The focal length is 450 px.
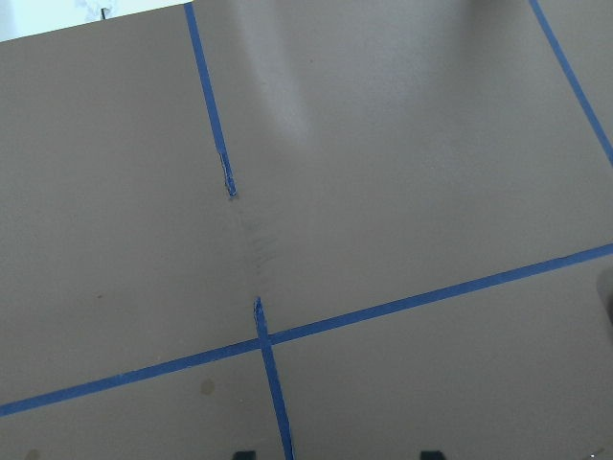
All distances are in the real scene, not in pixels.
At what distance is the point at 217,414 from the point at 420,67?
1.374 ft

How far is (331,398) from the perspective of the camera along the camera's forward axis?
0.403 m

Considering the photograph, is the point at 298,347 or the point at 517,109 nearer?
the point at 298,347

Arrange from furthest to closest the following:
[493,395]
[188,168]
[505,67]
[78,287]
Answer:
[505,67] > [188,168] > [78,287] > [493,395]

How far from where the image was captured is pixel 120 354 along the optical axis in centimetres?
41.3

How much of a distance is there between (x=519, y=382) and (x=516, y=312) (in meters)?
0.064

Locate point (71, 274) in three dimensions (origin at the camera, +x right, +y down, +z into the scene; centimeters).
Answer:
(-23.0, 4.1, 43.4)

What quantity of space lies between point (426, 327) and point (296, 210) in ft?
0.558

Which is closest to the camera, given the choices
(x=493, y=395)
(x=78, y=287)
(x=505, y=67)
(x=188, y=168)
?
(x=493, y=395)

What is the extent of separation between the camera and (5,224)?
1.471 ft

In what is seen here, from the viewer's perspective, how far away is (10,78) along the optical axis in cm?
49.6

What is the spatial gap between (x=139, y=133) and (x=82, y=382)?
0.255 metres

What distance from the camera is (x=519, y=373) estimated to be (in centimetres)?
40.9

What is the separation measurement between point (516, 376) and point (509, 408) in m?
0.030

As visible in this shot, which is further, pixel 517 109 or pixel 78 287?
pixel 517 109

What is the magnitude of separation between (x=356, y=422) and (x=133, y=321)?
0.743 feet

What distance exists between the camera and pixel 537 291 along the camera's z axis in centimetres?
43.0

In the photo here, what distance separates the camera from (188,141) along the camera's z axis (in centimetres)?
47.5

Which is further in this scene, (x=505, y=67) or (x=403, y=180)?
(x=505, y=67)

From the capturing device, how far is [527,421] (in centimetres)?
39.7

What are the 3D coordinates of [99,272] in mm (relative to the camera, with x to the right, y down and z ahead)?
(-203, 39, 435)

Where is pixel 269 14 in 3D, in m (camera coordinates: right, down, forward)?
(-0.044, -0.255, 0.522)

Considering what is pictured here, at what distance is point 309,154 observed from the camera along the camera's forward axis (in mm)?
471
